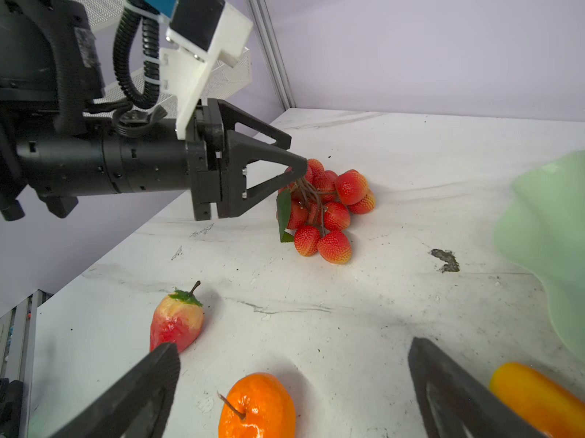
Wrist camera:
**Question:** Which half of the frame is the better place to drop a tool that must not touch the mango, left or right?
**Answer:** Left.

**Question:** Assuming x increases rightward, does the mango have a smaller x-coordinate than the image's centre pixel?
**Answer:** No.

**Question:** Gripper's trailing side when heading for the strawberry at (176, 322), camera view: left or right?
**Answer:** Right.

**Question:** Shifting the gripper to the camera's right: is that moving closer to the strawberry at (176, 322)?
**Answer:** No.

